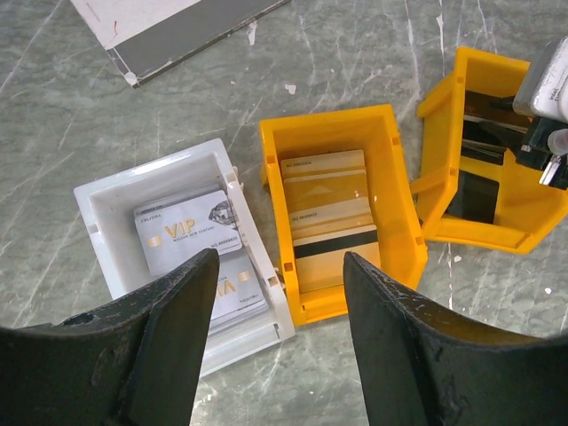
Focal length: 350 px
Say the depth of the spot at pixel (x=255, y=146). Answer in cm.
About 36.6 cm from the camera.
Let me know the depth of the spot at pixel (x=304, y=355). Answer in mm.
The spot at pixel (x=304, y=355) sits about 343 mm away.
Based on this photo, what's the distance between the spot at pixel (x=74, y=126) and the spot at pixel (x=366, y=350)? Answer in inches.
Looks like 14.3 in.
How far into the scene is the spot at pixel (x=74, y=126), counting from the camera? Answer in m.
The depth is 0.347 m.
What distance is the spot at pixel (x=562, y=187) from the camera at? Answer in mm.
Around 239 mm.
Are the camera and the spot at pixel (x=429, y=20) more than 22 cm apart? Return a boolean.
True
